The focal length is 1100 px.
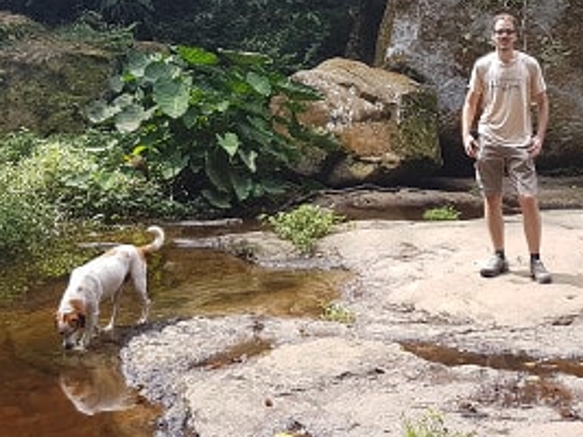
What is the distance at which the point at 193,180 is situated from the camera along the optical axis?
9.84 m

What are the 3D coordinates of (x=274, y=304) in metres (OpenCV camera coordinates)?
(-0.09, 0.50, 6.59)

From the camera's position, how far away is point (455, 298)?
6378 mm

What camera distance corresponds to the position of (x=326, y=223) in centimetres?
818

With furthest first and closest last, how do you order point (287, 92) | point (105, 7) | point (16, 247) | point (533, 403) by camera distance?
point (105, 7) > point (287, 92) > point (16, 247) > point (533, 403)

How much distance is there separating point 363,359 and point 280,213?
4021mm

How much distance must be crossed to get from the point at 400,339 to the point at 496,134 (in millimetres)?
1705

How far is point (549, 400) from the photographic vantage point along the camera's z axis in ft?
16.0

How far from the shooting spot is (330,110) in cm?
1063

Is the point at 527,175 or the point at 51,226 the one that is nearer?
the point at 527,175

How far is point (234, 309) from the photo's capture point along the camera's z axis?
6551 mm

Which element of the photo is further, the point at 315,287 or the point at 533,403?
the point at 315,287

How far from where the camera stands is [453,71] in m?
11.4

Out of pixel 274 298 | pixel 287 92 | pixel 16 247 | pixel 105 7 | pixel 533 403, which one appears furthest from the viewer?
pixel 105 7

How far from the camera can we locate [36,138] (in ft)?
35.9

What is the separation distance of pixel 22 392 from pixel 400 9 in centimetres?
720

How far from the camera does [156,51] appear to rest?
462 inches

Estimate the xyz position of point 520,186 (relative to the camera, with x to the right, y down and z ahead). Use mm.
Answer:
(1429, -189, 6778)

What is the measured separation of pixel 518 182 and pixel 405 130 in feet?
12.5

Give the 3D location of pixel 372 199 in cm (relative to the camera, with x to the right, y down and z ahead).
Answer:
(73, -17, 1002)

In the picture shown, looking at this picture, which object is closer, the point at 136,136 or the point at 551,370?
the point at 551,370

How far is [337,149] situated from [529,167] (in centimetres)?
371

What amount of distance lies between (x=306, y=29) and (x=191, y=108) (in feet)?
17.2
